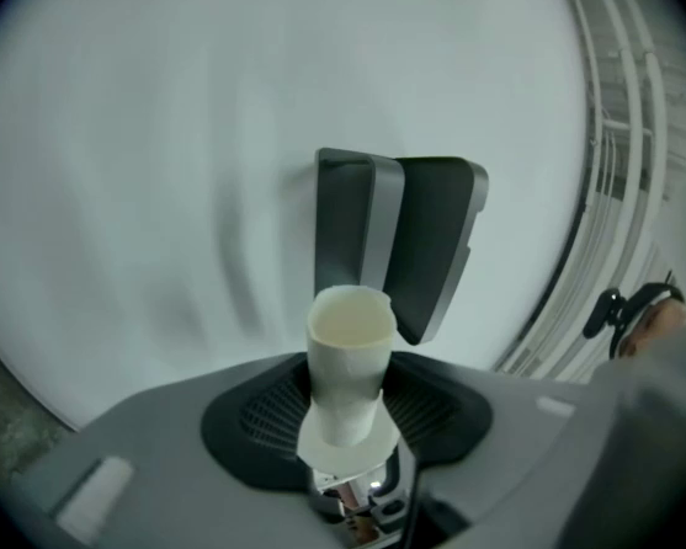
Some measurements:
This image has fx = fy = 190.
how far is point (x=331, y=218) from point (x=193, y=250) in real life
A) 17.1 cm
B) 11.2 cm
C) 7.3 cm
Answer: B
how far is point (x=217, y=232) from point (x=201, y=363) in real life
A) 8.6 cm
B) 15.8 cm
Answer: B
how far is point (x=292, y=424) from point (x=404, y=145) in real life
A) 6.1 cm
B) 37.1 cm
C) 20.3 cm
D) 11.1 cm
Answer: C
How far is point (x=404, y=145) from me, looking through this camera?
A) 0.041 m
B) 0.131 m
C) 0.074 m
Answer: B
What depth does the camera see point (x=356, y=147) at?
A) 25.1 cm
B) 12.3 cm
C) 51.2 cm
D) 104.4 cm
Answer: B
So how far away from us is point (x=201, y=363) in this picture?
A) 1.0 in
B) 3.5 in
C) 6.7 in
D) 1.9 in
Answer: C
